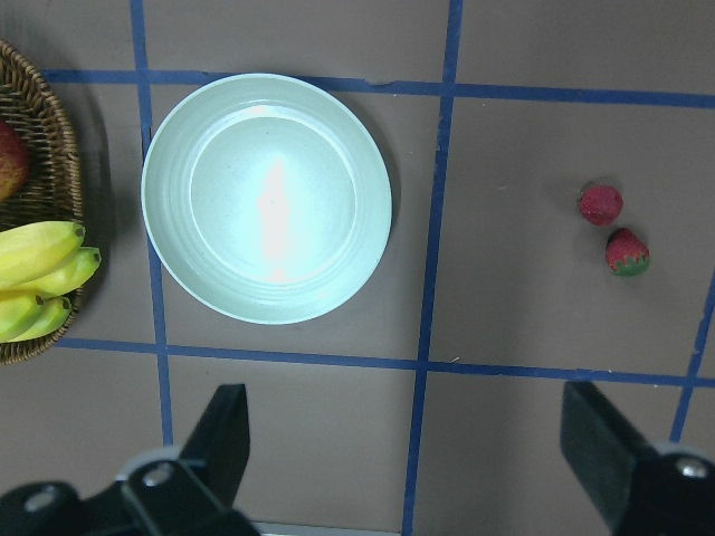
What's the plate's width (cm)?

19.7 centimeters wide.

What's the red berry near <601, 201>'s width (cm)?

3.1 centimeters wide.

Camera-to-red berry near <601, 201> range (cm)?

That's 40.0 centimeters.

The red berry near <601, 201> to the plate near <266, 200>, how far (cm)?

Looks like 26.4 centimeters.

